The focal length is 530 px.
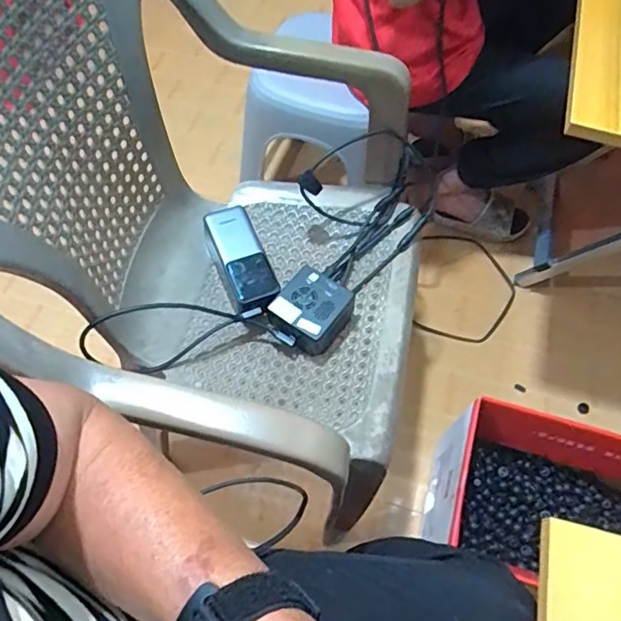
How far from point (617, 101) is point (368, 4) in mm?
358

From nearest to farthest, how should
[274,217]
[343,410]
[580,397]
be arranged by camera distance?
[343,410] → [274,217] → [580,397]

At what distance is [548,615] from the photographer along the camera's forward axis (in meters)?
0.320

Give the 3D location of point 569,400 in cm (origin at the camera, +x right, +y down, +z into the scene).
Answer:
(45.3, 15.8, 92.7)

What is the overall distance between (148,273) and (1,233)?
0.779ft

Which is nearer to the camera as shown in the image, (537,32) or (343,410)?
(343,410)

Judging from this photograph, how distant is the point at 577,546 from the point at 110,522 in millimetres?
283

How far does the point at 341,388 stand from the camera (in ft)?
1.955

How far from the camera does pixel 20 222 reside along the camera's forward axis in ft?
1.395

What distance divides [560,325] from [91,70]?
0.872 metres

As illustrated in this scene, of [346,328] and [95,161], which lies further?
[346,328]

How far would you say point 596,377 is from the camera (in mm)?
947

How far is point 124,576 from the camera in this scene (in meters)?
0.257

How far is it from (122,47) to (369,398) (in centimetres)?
43.8

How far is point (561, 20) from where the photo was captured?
773 millimetres

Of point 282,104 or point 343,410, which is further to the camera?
point 282,104

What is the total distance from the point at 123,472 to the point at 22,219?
0.841ft

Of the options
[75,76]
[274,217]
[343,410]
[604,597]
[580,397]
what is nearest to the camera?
[604,597]

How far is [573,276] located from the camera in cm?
102.9

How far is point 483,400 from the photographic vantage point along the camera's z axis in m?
0.706

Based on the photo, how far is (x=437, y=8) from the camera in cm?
70.6

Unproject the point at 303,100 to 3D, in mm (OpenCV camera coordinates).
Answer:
(-11, -341, 861)

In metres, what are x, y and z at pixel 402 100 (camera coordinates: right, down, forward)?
(0.106, -0.243, 0.614)
